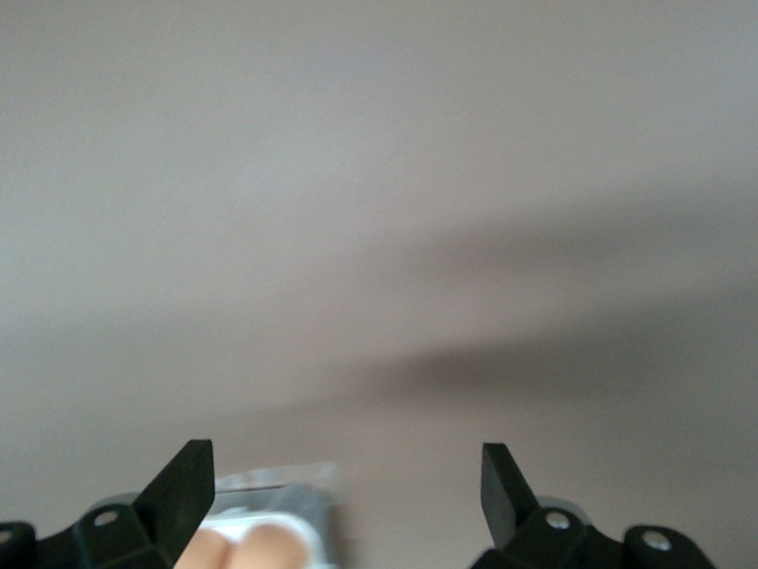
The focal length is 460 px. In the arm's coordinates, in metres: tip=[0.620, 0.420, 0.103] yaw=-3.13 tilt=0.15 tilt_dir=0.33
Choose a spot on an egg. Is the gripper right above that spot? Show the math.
Egg: pixel (269, 545)
Going straight down, the gripper lands at: (388, 357)
Offset right in the picture ≈ -0.063 m
Offset up in the picture ≈ -0.099 m
Picture right, in the arm's axes = (cos(yaw), sin(yaw)) = (cos(-3.13), sin(-3.13)) = (-1.000, -0.012)
Picture up, in the arm's axes = (-sin(yaw), cos(yaw)) = (0.012, -1.000)
Move = offset right · picture right + offset up · picture up = -0.063 · (-1.000, -0.012) + (-0.099) · (0.012, -1.000) = (0.062, 0.100) m
Goal = tip + move = (0.620, 0.420) + (0.062, 0.100) = (0.682, 0.520) m
Length of the move = √(0.062² + 0.100²) = 0.118 m
Lined up (within 0.02 m)? 0.118 ≥ 0.02, so no
